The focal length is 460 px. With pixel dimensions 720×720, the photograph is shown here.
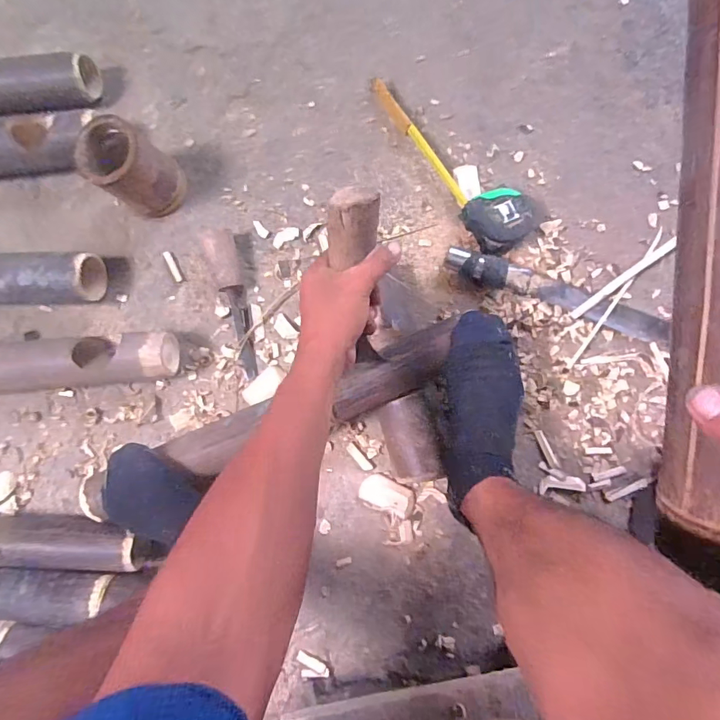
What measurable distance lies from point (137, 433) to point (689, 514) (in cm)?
62.6

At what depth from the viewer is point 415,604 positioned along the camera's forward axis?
575 millimetres

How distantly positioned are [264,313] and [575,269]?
425mm

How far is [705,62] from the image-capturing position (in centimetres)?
22.3

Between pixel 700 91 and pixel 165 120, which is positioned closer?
pixel 700 91

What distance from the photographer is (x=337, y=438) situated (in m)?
0.610

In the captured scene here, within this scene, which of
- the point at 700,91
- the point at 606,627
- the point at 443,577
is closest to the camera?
the point at 606,627

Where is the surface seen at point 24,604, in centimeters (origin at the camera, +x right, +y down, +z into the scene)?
(-40.3, 29.3, 55.1)

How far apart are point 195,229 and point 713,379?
0.616m

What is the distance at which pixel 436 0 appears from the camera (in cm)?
67.8

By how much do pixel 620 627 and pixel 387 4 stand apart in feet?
2.633

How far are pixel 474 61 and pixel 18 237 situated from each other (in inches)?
28.54

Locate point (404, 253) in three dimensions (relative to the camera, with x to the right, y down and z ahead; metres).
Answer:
(0.061, -0.146, 0.628)

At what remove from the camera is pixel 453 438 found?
1.716 ft

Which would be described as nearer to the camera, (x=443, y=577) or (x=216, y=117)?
(x=443, y=577)

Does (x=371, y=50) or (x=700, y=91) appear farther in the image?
(x=371, y=50)

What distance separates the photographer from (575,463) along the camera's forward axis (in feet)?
1.906

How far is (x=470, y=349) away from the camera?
506 mm

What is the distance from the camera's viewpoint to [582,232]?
62.1 centimetres

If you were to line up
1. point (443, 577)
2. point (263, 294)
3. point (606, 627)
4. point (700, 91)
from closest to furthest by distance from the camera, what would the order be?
point (606, 627) → point (700, 91) → point (443, 577) → point (263, 294)

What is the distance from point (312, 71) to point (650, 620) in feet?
2.403

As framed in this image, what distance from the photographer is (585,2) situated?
0.666 metres

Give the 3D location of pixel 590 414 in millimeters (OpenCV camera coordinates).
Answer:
(296, 70, 591)
